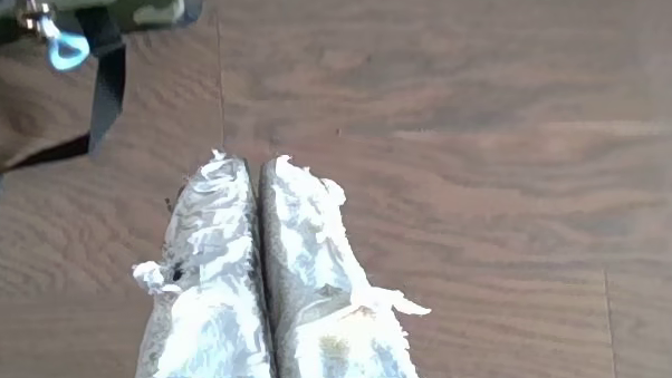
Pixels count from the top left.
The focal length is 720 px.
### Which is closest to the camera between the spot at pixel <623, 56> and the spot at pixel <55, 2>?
spot at pixel <55, 2>

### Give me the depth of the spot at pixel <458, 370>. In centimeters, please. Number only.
63.3

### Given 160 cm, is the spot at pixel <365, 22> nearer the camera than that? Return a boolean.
true

